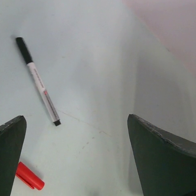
L/R offset to the black-capped marker at pixel [36, 81] from the tips? Answer: Around 5.9 cm left.
Measure how far the red cap at pixel [30, 176] is from the gripper's fingertips. Answer: Something like 11.2 cm.
In gripper-forward terms, how far away is the black-capped marker at pixel [36, 81] from the tips? Answer: 10.3 cm in the pointing direction.
